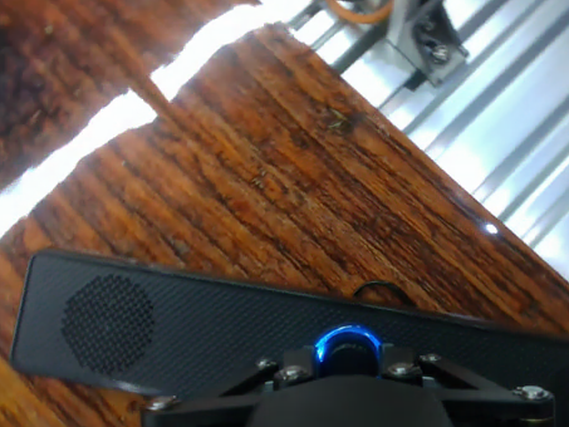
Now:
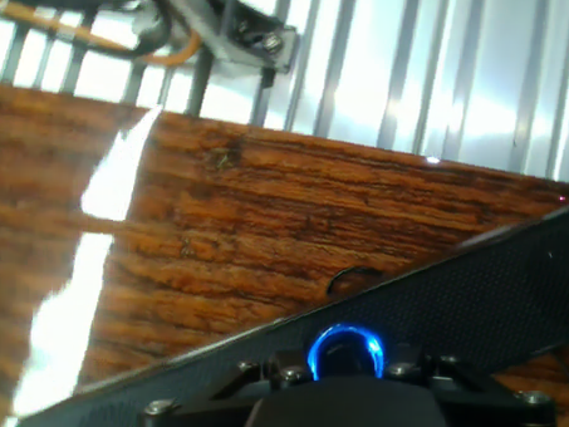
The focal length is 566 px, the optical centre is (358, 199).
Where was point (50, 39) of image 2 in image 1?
out of view
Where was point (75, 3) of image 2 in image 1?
out of view
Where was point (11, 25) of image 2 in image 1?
out of view
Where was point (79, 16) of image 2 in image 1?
out of view
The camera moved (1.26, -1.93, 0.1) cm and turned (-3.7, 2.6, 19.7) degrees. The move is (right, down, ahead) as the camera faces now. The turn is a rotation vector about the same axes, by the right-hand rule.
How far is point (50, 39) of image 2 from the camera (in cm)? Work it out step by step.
Match in image 1: out of view, so can't triangulate
Depth ≈ 34.9 cm
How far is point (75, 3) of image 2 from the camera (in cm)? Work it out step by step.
Match in image 1: out of view, so can't triangulate
Depth ≈ 35.3 cm
